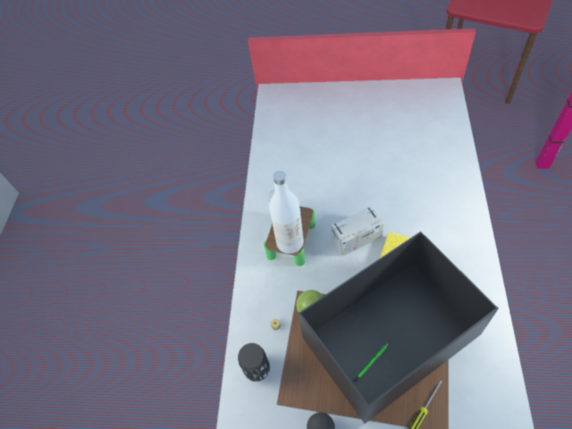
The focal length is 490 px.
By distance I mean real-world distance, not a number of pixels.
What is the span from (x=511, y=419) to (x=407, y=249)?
1.512ft

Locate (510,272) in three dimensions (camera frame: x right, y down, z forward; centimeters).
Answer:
(94.2, 24.2, 206.5)

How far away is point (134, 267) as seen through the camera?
2239 millimetres

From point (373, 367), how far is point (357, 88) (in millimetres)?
1021

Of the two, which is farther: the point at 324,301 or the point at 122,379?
the point at 122,379

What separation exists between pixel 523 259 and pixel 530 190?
14.82 inches

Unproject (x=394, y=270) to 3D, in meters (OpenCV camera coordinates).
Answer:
(0.296, 0.152, 1.342)

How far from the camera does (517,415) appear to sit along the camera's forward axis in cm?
115.6

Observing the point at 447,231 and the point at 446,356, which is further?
the point at 447,231

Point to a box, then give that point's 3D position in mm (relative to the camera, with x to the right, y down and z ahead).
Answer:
(357, 231), at (199, 46, 1383)

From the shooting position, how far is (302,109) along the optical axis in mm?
1776

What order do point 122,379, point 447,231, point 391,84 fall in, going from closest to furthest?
point 447,231 → point 391,84 → point 122,379

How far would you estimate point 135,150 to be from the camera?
2643 millimetres

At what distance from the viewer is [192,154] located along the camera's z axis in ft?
8.506

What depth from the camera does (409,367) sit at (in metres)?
1.234

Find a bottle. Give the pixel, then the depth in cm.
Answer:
(285,215), 121.7 cm

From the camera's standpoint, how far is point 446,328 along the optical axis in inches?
50.45

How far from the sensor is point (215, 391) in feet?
6.235

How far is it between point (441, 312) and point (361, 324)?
0.213 m

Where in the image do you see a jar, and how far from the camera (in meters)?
[254,362], 1.173 meters
